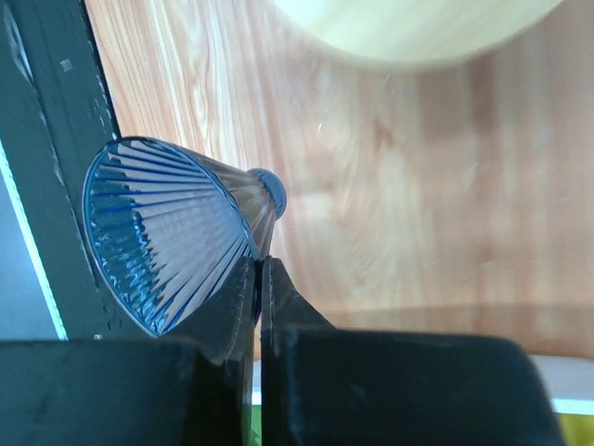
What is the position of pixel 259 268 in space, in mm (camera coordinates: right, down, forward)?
(-13, 15, 132)

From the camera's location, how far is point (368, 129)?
0.283 meters

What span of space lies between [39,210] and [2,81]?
0.376ft

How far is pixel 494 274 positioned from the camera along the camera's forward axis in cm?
29.5

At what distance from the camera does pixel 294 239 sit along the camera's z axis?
0.314 meters

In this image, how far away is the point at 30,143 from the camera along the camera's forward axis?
1.068 ft

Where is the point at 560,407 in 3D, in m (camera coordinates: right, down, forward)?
(0.139, 0.098, 0.225)

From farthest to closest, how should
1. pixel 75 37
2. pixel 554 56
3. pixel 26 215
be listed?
pixel 26 215 → pixel 75 37 → pixel 554 56

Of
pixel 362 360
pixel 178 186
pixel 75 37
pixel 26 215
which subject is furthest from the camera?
pixel 26 215

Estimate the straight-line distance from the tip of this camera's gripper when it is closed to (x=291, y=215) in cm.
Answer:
16.4

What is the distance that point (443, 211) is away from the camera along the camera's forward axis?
0.289 metres

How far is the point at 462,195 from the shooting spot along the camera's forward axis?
0.284 metres

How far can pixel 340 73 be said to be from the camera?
10.86 inches

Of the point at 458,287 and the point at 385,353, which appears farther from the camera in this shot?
the point at 458,287

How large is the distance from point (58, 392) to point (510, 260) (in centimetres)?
30.9

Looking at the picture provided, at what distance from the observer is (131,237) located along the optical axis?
0.567 ft

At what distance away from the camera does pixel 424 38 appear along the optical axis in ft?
0.437

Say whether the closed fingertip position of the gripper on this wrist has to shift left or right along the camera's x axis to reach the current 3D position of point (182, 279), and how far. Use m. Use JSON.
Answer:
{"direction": "left", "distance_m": 0.031}

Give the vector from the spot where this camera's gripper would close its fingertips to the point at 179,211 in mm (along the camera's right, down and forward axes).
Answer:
(-33, -22, 29)

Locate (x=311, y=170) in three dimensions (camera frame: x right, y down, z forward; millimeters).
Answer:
(10, -39, 297)

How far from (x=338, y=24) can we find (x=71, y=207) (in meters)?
0.299

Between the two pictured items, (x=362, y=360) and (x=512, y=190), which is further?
(x=512, y=190)

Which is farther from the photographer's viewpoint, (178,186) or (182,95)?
(182,95)

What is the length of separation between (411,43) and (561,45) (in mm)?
174

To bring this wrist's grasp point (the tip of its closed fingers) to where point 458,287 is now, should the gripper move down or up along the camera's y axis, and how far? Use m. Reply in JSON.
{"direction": "down", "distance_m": 0.030}

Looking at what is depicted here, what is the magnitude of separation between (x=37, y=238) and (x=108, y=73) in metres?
0.170

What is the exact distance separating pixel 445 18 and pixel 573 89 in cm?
17.4
